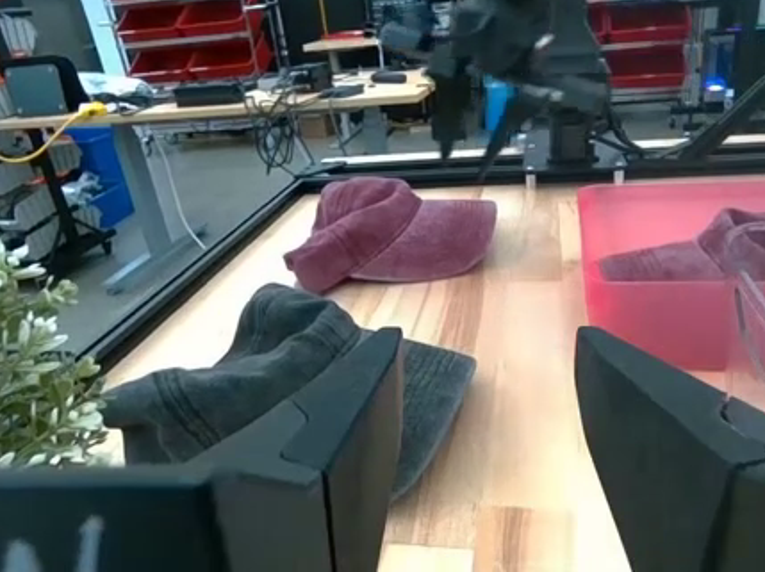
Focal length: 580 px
The sideways correction needed to align the end effector with the dark cloth @ <175, 410> is 0.143 metres to the left.
The lateral offset of the maroon cap @ <389, 236> from the gripper fingertips is 0.058 metres to the left.
To bring the jaws onto the dark cloth @ <175, 410> vertically in the wrist view, the gripper should travel 0.116 metres down.
Looking down the gripper's axis, the fingertips are behind the maroon cap @ <389, 236> by 0.408 metres.
